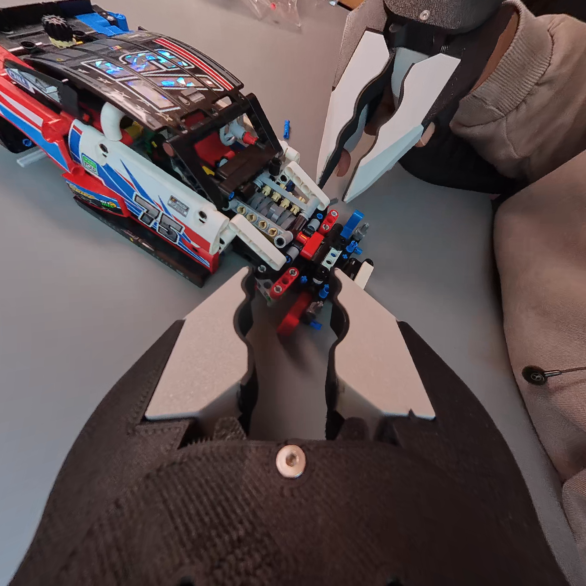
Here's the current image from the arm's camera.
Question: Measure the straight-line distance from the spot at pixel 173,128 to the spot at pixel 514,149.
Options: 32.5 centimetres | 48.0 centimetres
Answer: 32.5 centimetres

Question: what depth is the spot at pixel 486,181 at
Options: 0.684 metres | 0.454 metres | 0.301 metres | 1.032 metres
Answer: 0.301 metres

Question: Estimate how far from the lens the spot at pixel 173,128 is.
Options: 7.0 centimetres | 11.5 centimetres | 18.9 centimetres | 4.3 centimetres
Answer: 11.5 centimetres

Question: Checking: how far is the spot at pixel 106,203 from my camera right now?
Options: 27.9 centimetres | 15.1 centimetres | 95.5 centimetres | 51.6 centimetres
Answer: 15.1 centimetres

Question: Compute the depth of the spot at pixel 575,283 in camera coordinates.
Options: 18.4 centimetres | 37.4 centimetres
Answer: 18.4 centimetres

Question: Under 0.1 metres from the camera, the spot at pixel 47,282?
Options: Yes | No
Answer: No

